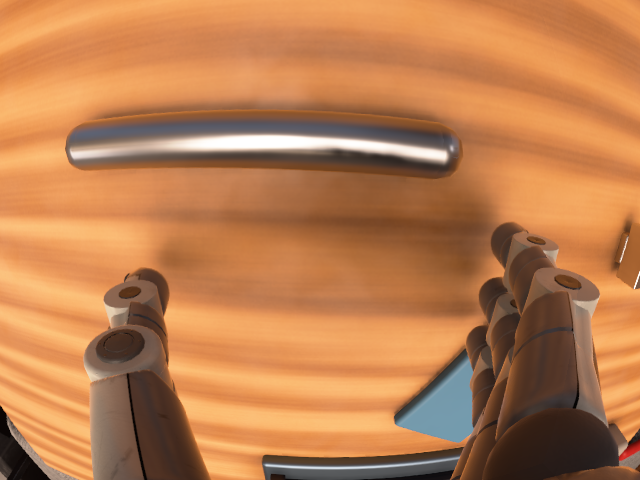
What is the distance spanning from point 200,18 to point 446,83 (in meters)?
0.131

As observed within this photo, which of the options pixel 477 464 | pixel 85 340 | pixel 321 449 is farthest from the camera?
pixel 321 449

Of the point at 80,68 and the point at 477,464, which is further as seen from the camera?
the point at 80,68

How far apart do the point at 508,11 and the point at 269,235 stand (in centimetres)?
18.6

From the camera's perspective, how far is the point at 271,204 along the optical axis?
0.172 meters

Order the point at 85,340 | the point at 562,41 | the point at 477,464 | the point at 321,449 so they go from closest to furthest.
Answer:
the point at 477,464, the point at 562,41, the point at 85,340, the point at 321,449

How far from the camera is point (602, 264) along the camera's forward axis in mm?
185

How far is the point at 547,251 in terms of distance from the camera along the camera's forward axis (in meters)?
0.107

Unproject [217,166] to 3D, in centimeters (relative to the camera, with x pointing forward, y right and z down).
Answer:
(14.4, -4.7, -3.4)

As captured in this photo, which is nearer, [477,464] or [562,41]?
[477,464]

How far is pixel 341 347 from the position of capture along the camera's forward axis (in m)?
0.207

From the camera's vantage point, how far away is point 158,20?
0.134 metres

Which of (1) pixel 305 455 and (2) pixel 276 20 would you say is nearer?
(2) pixel 276 20

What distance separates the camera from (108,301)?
0.387ft

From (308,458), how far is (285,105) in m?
0.285

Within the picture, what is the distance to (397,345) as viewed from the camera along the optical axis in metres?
0.207

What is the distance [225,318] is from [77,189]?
0.128m

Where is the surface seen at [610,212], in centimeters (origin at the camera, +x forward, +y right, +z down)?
(17.0, 20.7, -2.0)

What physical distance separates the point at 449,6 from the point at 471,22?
1.4 centimetres

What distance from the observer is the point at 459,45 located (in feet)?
0.457

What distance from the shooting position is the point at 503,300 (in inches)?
5.16

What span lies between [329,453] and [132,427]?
250 millimetres

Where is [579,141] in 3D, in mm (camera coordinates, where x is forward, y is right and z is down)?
(154, 161, -61)
